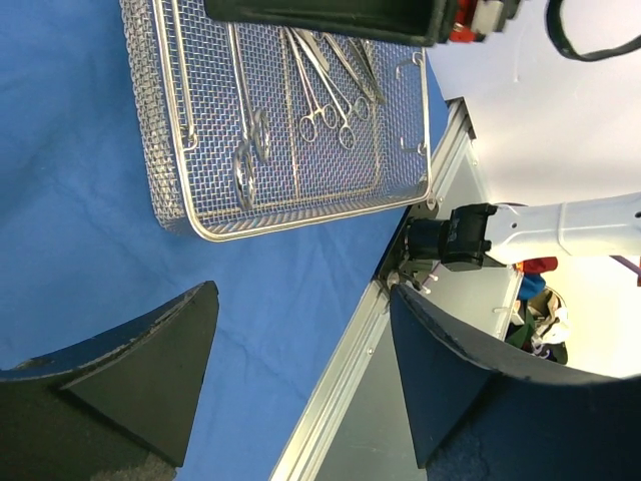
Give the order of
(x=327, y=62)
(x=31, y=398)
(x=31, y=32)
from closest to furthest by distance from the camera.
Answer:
(x=31, y=398)
(x=31, y=32)
(x=327, y=62)

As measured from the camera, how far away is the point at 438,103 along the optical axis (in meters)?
0.683

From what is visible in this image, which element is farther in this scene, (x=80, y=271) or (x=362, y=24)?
(x=80, y=271)

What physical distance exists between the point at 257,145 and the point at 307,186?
0.079 metres

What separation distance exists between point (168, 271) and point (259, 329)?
0.119 m

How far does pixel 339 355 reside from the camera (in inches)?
19.84

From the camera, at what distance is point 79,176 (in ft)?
0.897

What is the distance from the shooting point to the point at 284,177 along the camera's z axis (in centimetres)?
41.6

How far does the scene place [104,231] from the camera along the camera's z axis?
288mm

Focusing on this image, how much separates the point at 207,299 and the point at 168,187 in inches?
6.81

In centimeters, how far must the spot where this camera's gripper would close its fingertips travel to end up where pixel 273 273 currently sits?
26.6

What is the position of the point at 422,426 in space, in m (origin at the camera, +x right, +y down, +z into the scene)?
(0.027, 0.048, 0.104)

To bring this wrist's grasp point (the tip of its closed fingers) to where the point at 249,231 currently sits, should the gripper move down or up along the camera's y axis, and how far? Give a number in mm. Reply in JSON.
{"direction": "up", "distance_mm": 27}

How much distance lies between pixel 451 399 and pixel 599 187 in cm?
82.8

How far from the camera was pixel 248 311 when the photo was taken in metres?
0.391

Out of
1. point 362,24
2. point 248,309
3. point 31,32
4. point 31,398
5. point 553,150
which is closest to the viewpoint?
point 31,398

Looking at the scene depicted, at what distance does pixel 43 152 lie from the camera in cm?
25.7

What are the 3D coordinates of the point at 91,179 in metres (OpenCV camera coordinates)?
(-0.162, -0.047, 0.279)

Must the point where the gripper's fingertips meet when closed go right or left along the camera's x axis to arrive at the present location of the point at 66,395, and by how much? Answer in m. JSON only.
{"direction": "left", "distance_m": 0.034}

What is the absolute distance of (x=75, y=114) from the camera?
0.885ft

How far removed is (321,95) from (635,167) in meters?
0.586

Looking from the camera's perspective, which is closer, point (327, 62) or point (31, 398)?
point (31, 398)

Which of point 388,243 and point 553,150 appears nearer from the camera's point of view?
point 388,243

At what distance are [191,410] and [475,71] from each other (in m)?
0.717

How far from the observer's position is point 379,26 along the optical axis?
12.9 centimetres

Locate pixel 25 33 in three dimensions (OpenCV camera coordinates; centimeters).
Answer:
(-18.6, -13.4, 24.7)

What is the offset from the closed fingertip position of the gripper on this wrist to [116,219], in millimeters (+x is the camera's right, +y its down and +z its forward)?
(-146, -36, 144)
